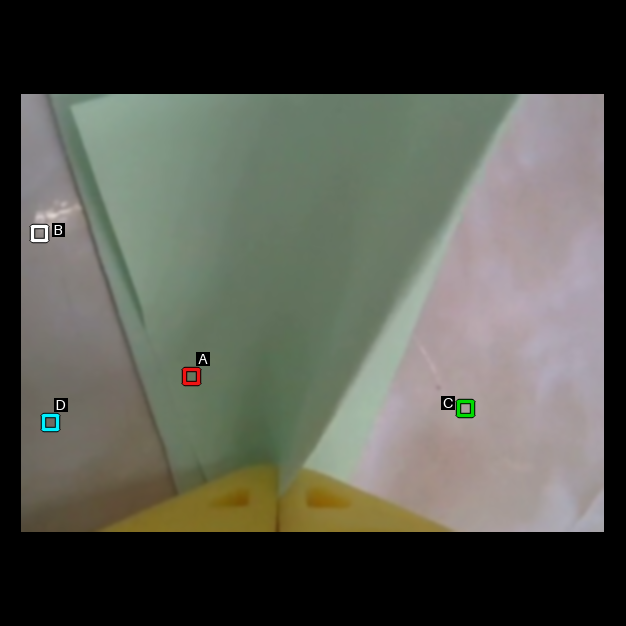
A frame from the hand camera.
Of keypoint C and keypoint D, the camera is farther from keypoint C.
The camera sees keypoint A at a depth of 9.0 cm.
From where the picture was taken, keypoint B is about 7.6 cm away.
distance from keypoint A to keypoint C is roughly 5.6 cm
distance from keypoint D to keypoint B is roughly 2.4 cm
